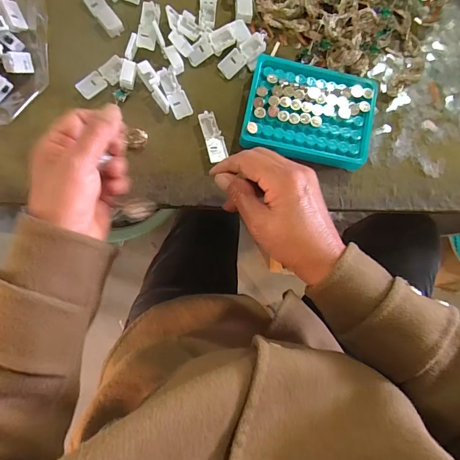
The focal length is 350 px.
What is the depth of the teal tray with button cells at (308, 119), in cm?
36.9
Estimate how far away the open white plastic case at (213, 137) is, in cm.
36.5
